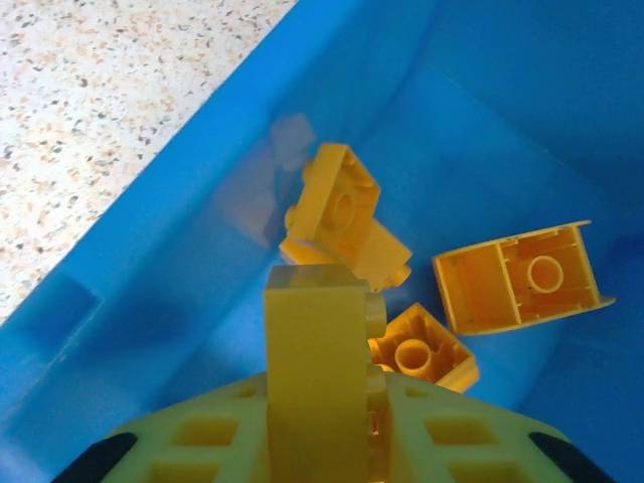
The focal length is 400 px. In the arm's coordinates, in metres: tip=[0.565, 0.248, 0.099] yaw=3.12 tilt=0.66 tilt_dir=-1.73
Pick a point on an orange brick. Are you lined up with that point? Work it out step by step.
Orange brick: at (313, 341)
Spot straight below the gripper: (329, 391)
Error right in the image ≈ -0.005 m
Error up in the image ≈ 0.013 m
Image right, in the arm's axes = (cos(yaw), sin(yaw)) = (cos(3.12), sin(3.12)) = (-1.000, 0.022)
Image up, in the arm's axes = (-sin(yaw), cos(yaw)) = (-0.022, -1.000)
Move = error right × image right + error up × image up = -0.005 × (-1.000, 0.022) + 0.013 × (-0.022, -1.000) = (0.005, -0.013) m
Target = tip + move = (0.565, 0.248) + (0.005, -0.013) = (0.570, 0.235) m
Length of the move = √(0.005² + (-0.013)²) = 0.014 m
Lined up (within 0.02 m)? 0.014 < 0.02, so yes
